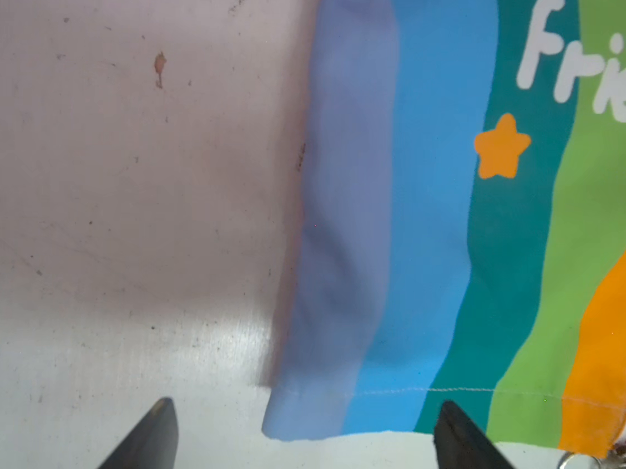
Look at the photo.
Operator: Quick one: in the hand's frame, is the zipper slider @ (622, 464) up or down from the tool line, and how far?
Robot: down: 3.4 in
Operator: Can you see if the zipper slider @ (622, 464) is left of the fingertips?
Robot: no
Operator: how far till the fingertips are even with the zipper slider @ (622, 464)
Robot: ~1.6 in
